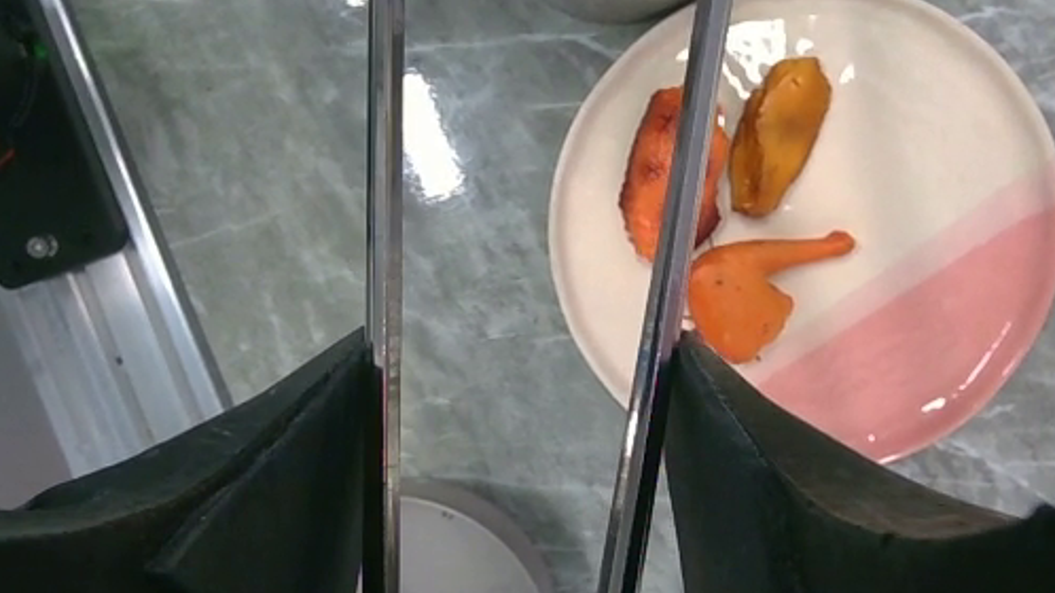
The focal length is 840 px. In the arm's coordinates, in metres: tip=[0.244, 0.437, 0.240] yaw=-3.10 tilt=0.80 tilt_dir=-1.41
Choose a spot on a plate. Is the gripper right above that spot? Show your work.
Plate: at (933, 162)
Spot straight below the gripper: (605, 242)
Gap right in the image ≈ 0.136 m
Gap up in the image ≈ 0.034 m
Image right, in the arm's axes = (cos(yaw), sin(yaw)) = (cos(-3.10), sin(-3.10)) = (-0.999, -0.042)
Image up, in the arm's axes = (-sin(yaw), cos(yaw)) = (0.042, -0.999)
Move = gap right · image right + gap up · image up = 0.136 · (-0.999, -0.042) + 0.034 · (0.042, -0.999) = (-0.134, -0.040) m
New position = tip + move = (0.244, 0.437) + (-0.134, -0.040) = (0.110, 0.397) m
Distance to move = √((-0.134)² + (-0.040)²) = 0.140 m
Lined up (within 0.02 m)? 0.140 ≥ 0.02, so no
